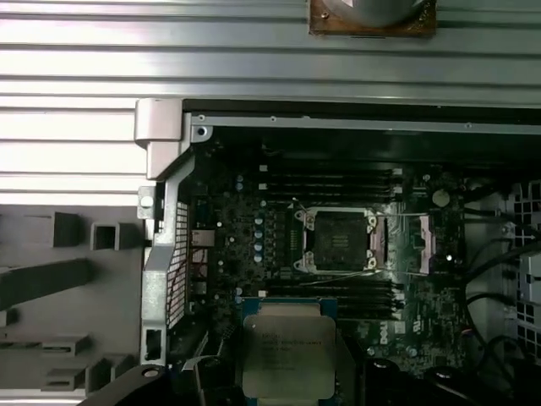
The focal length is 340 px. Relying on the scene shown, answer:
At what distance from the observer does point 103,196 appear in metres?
0.397

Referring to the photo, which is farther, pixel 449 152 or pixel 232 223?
pixel 232 223

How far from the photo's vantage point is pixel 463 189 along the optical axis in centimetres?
38.1

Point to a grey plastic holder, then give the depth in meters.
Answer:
[58, 320], 0.381 meters

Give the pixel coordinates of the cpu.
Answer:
(288,348)

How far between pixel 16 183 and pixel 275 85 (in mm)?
334

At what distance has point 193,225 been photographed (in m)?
0.360

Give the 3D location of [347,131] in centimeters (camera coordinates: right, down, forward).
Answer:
(5.6, -5.5, 24.3)

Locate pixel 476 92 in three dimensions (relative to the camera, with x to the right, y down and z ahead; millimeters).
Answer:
(253, -141, 406)

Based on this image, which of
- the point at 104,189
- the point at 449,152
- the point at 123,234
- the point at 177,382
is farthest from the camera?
the point at 104,189

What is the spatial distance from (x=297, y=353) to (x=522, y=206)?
0.360 metres

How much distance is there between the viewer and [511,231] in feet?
1.278

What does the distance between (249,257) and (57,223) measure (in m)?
0.210

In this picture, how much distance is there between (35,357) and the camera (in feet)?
1.235

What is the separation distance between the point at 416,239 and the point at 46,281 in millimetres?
383

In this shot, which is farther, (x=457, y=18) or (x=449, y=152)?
(x=457, y=18)

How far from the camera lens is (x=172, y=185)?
9.57 inches

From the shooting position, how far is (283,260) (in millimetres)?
374

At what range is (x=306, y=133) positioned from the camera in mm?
256
